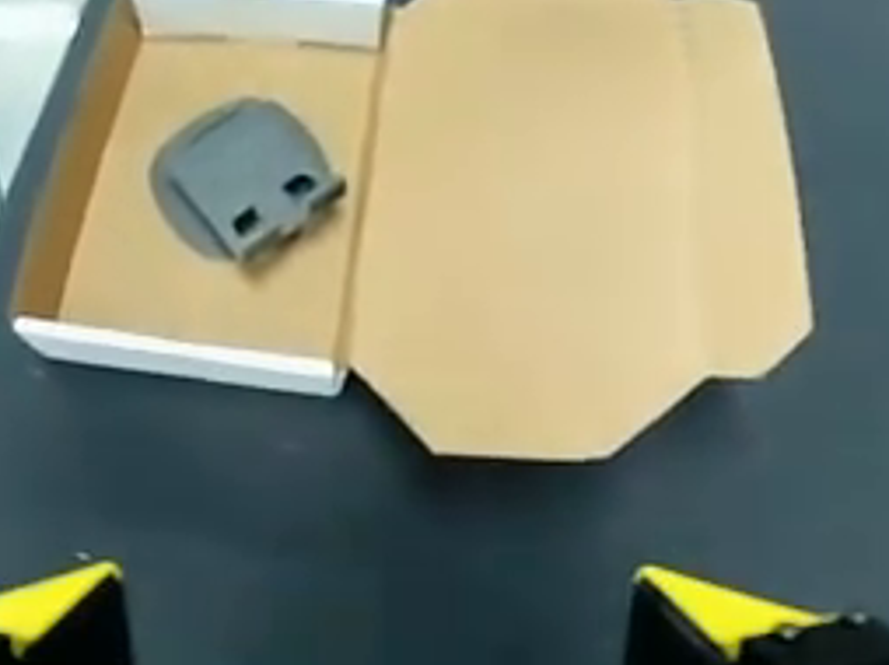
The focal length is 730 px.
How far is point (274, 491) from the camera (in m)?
0.312
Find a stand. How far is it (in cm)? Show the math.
Pixel: (250, 169)
Edge pixels: (168, 223), (312, 136)
Apparent size = sqrt((312 - 168)^2 + (223 - 136)^2) = 168 px
Actual size: about 8.2 cm
Distance = focal length * actual size / apparent size = 730 * 8.2 / 168 = 35.6 cm
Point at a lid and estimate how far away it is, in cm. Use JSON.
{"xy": [586, 194], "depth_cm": 29.1}
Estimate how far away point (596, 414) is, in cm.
25.0
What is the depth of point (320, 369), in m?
0.290
